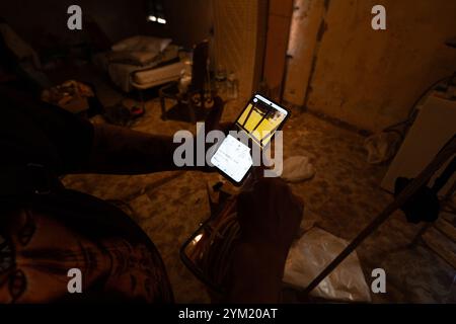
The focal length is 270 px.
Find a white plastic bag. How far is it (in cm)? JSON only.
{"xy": [318, 259], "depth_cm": 127.3}
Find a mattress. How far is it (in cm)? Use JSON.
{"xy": [157, 75], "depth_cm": 297.6}
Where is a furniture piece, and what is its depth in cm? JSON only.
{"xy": [195, 85], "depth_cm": 250.2}
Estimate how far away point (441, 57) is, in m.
1.807
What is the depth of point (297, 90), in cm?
275.9
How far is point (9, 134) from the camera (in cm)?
61.3
